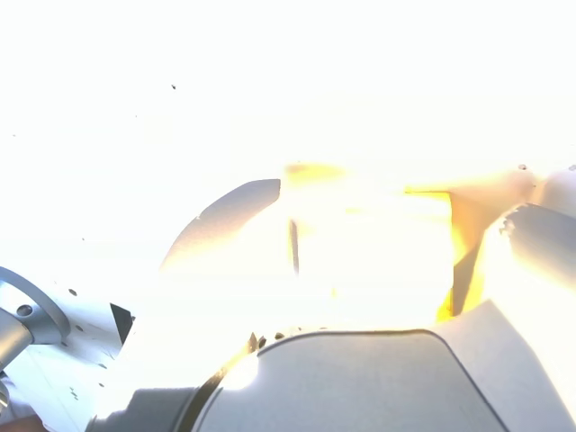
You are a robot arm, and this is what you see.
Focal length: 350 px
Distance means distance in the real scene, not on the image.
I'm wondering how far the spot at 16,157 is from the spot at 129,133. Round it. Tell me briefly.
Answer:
About 0.10 m.
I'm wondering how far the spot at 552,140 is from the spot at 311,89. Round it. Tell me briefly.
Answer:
About 0.08 m.
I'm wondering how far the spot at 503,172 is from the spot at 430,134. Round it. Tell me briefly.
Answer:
About 0.03 m.
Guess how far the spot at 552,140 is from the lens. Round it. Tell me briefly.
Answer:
The depth is 0.11 m.
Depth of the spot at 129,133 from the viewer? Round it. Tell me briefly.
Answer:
Somewhere near 0.18 m.
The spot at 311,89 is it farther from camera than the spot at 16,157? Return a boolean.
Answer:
false
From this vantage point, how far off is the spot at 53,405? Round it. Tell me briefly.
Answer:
Somewhere near 0.59 m.
